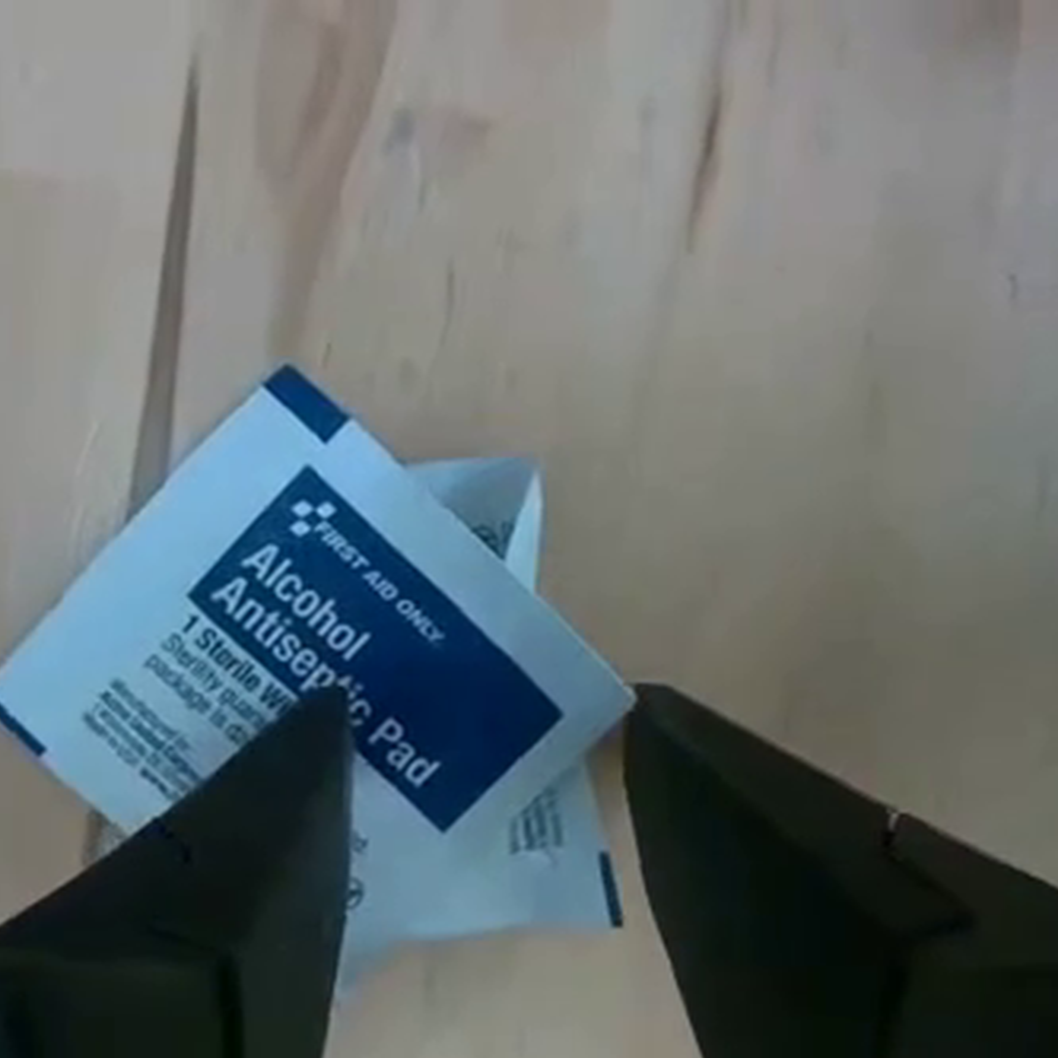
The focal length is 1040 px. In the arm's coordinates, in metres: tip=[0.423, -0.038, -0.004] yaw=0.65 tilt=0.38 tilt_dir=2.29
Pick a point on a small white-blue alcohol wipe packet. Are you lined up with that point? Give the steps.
Small white-blue alcohol wipe packet: at (297, 576)
Spot straight below the gripper: (512, 746)
Gap right in the image ≈ -0.023 m
Gap up in the image ≈ 0.018 m
Image right, in the arm's axes = (cos(yaw), sin(yaw)) = (cos(0.65), sin(0.65)) = (0.796, 0.605)
Image up, in the arm's axes = (-sin(yaw), cos(yaw)) = (-0.605, 0.796)
Move = gap right * image right + gap up * image up = -0.023 * (0.796, 0.605) + 0.018 * (-0.605, 0.796) = (-0.029, 0.000) m
Goal = tip + move = (0.423, -0.038) + (-0.029, 0.000) = (0.394, -0.038) m
Length of the move = sqrt((-0.029)^2 + 0.000^2) = 0.029 m
Lined up (within 0.02 m)? 0.029 >= 0.02, so no
